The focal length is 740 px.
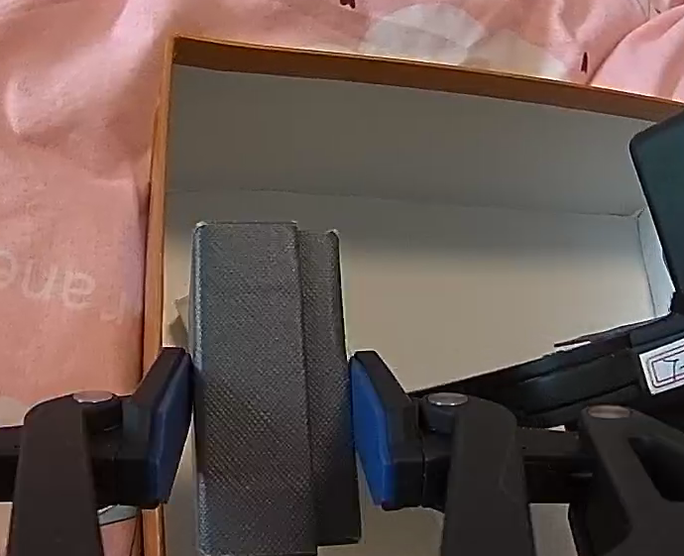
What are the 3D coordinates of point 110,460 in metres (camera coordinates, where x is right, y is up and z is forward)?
(-0.032, -0.027, 0.100)

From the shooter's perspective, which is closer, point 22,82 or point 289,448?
point 289,448

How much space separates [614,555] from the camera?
0.220ft

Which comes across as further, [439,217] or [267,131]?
[439,217]

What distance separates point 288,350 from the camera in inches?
5.59

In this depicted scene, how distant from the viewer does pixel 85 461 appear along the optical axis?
85 mm

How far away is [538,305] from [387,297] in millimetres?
90

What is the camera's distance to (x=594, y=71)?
1.622 ft

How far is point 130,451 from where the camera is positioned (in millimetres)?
102

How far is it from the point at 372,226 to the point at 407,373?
0.08 m

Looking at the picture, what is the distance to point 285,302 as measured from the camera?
0.14 m

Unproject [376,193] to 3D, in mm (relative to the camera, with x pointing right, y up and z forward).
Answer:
(18, 45, 396)

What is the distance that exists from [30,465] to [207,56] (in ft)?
0.75

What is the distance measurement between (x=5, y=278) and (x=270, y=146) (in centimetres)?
13.7

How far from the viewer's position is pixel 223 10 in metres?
0.39

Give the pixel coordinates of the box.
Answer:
(163, 223)

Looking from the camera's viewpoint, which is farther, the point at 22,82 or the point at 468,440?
the point at 22,82

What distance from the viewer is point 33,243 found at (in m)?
0.31
